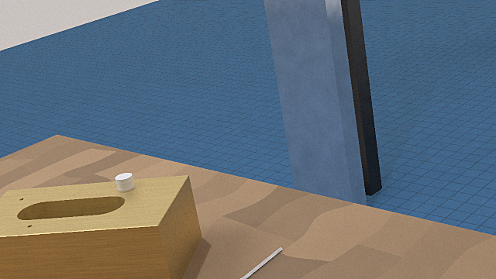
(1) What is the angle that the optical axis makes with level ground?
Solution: About 20°.
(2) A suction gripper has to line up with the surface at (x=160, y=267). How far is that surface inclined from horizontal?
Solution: About 90°.
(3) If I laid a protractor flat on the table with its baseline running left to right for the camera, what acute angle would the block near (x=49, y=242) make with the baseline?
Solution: About 11°.
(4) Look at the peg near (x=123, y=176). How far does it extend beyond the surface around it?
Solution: About 0.01m.
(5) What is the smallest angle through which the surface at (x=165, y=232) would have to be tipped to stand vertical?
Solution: About 0°.
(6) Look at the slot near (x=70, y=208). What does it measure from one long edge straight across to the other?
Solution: About 0.04m.
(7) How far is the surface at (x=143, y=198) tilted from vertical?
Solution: About 90°.
